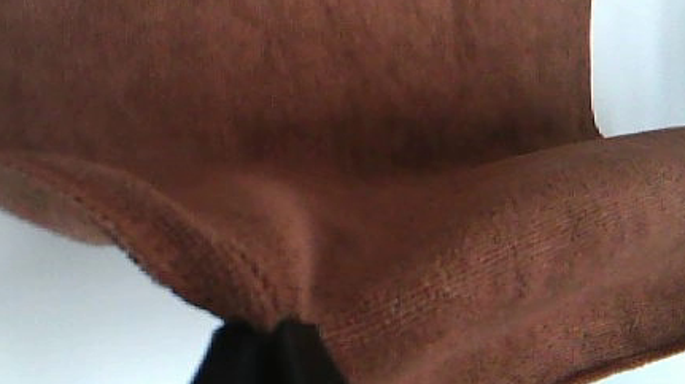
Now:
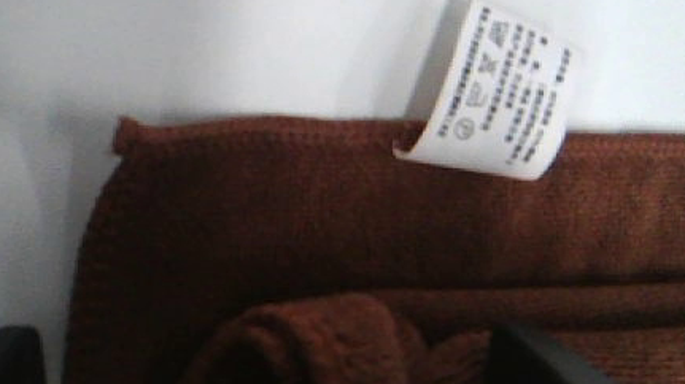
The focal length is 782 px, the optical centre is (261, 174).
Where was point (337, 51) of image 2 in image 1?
out of view
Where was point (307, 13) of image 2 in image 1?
out of view
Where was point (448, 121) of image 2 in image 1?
out of view
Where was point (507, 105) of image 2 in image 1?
out of view
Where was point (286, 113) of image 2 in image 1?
out of view
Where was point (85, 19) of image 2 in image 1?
out of view
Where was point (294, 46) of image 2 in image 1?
out of view
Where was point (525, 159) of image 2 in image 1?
out of view
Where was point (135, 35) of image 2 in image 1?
out of view
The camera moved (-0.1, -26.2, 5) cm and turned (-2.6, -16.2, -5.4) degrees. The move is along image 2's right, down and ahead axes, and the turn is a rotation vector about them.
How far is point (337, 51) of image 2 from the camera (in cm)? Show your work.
Match in image 1: out of view, so can't triangulate
Estimated depth ≈ 13.7 cm
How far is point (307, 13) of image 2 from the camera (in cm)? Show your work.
Match in image 1: out of view, so can't triangulate
Estimated depth ≈ 13.5 cm
